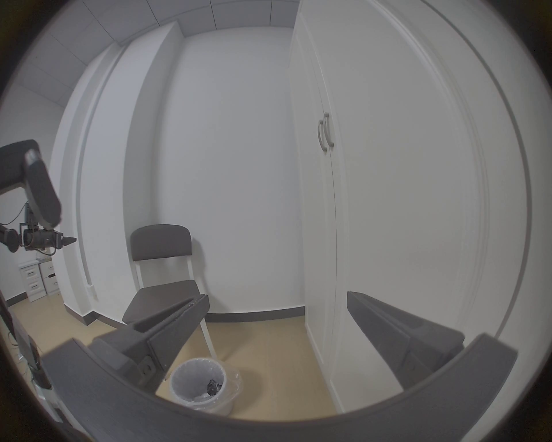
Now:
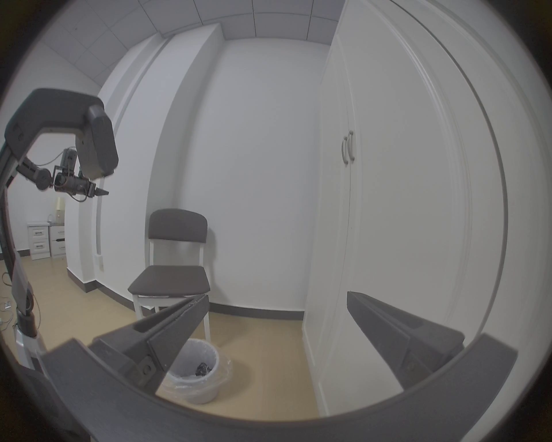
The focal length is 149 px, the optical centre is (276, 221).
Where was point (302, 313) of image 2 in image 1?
[302, 309]
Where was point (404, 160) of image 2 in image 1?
[394, 141]
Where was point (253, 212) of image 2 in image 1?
[236, 215]
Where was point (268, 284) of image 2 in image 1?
[264, 285]
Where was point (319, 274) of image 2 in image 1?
[313, 271]
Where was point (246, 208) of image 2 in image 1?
[228, 212]
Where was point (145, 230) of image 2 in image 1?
[128, 252]
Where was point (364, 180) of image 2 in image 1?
[347, 168]
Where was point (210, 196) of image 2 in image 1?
[189, 204]
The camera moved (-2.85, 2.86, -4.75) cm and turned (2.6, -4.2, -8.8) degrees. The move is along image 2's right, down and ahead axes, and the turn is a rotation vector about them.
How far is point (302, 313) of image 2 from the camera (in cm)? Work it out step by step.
Same point in image 1: (302, 309)
Lens distortion: too large to triangulate
Depth by eye ≈ 105.2 cm
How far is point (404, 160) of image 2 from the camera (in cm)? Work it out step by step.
Same point in image 1: (394, 141)
Lens distortion: too large to triangulate
Depth by eye ≈ 21.9 cm
